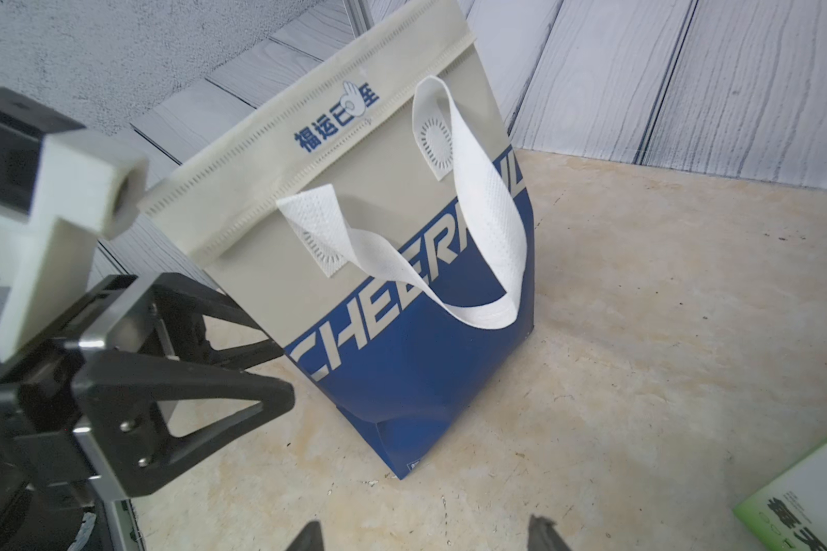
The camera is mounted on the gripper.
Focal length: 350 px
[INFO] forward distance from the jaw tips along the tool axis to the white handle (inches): 4
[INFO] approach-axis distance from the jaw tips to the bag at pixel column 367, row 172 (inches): 5
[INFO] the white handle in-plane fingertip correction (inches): left 2, up 2
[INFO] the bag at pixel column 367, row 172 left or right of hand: left
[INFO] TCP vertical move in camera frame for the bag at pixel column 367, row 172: up
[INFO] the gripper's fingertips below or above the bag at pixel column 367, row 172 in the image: below
